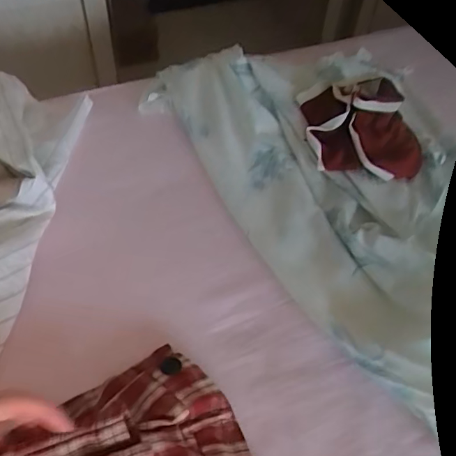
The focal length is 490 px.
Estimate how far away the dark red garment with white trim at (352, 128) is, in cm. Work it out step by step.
Edge pixels: (306, 136), (417, 137)
Real size ≈ 14.8 cm
Apparent size = √((417 - 306)² + (137 - 136)²) = 111 px
Distance = focal length × real size / apparent size = 490 × 14.8 / 111 = 65.3 cm
